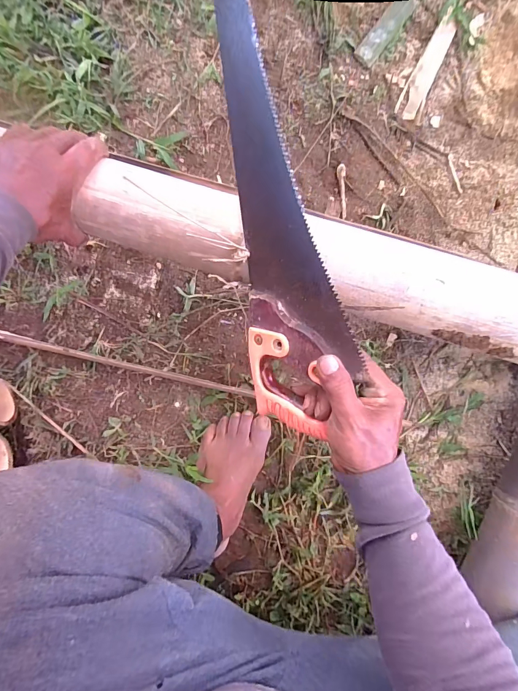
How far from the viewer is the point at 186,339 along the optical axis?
568 mm

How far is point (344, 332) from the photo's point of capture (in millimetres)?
322

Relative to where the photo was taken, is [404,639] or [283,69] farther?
[283,69]

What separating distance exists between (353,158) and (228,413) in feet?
1.524

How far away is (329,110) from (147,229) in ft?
1.287

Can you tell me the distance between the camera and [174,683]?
0.826ft

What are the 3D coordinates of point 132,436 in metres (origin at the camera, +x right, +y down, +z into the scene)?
(-0.197, 0.142, 0.558)

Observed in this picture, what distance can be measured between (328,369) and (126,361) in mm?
360

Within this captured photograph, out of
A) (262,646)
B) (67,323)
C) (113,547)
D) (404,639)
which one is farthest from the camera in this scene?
(67,323)

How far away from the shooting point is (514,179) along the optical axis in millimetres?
606

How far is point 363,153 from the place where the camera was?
58.9 cm

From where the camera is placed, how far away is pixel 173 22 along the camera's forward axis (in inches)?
23.00

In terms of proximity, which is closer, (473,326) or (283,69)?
(473,326)

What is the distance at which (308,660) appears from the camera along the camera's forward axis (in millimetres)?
355

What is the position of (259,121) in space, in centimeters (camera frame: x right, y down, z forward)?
(0.1, -20.1, 32.1)

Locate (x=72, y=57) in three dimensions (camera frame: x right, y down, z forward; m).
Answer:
(-0.299, -0.462, 0.572)

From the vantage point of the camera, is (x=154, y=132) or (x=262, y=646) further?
(x=154, y=132)

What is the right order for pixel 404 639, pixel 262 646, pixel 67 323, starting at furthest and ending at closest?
pixel 67 323 > pixel 262 646 > pixel 404 639

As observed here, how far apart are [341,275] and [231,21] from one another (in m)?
0.248

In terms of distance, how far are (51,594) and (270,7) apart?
0.811 meters

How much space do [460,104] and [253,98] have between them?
19.20 inches

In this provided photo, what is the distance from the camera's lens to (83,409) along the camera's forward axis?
1.840 ft

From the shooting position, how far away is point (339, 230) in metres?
0.363
